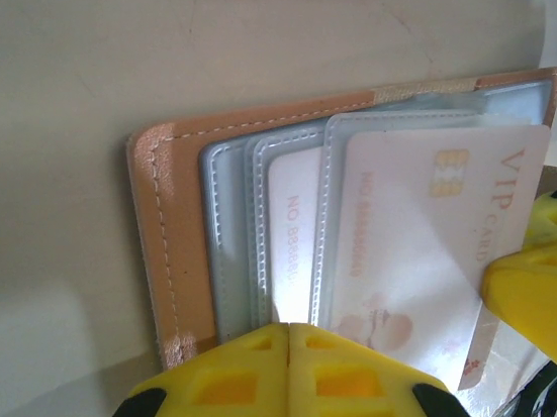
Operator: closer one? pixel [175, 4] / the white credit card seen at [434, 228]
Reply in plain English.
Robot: Of pixel [175, 4] and the white credit card seen at [434, 228], nearest the camera position is pixel [175, 4].
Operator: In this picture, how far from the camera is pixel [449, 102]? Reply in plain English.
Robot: Relative to the camera, pixel [449, 102] sits at a depth of 4.4 in.
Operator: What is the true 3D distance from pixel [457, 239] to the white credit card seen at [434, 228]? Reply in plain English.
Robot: Pixel [457, 239] and the white credit card seen at [434, 228] sit about 0.4 in from each other.
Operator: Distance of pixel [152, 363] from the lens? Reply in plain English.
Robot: Looking through the camera, pixel [152, 363] is about 3.5 in away.
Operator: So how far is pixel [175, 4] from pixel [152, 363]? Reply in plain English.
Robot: The real-world distance between pixel [175, 4] and pixel [152, 363] is approximately 2.9 in.
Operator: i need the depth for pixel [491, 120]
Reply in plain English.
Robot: From where the picture was taken, pixel [491, 120] is about 3.7 in away.
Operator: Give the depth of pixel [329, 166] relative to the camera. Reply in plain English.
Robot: The camera sees pixel [329, 166] at a depth of 3.2 in.
